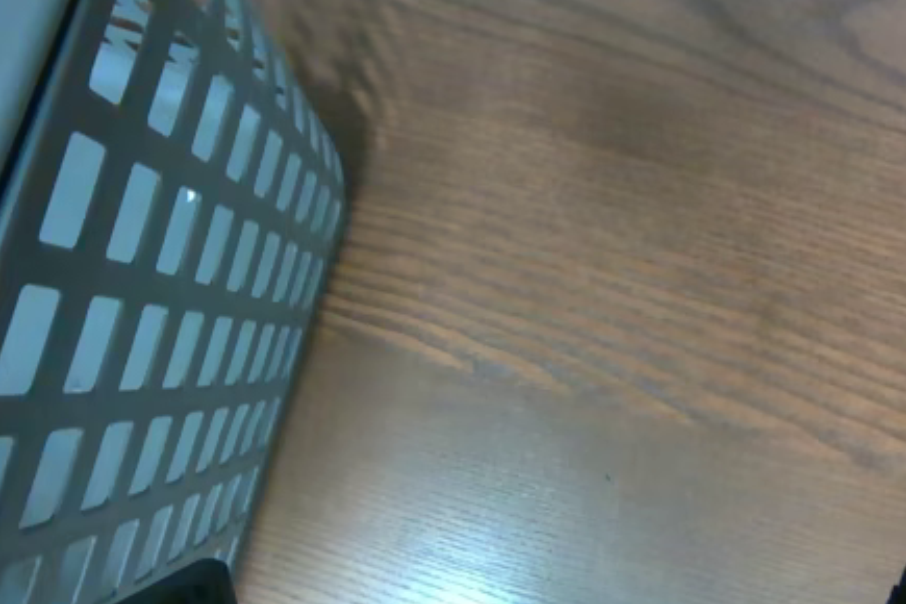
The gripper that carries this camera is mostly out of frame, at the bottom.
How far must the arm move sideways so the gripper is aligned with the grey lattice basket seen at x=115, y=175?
Left by 11.1 centimeters.
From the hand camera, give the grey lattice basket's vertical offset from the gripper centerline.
Up by 4.0 centimeters.
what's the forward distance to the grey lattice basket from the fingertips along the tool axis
Approx. 10.3 centimeters.
